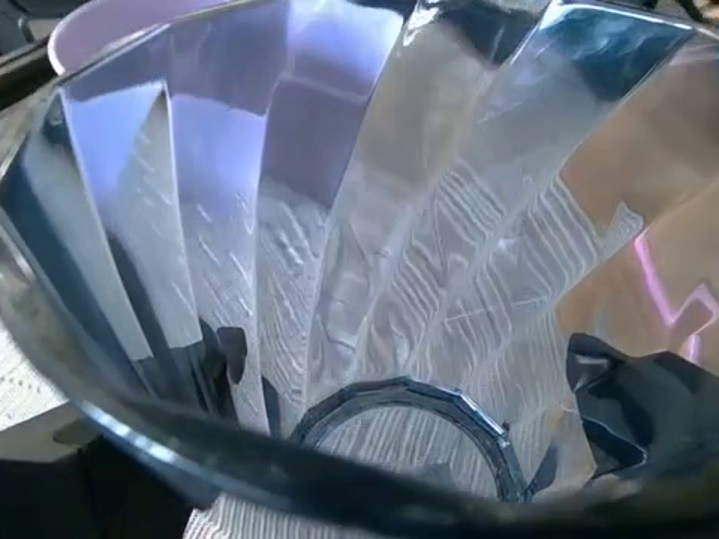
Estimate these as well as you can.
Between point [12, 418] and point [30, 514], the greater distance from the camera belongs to point [12, 418].
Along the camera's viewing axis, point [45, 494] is 5.2 centimeters out.
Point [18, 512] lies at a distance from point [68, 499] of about 0.7 centimeters.
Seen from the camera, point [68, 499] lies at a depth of 5.5 centimeters.
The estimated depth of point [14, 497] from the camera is 4.8 centimeters.
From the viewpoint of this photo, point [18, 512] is 4.9 centimeters away.
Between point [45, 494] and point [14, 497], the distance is 0.4 centimeters.
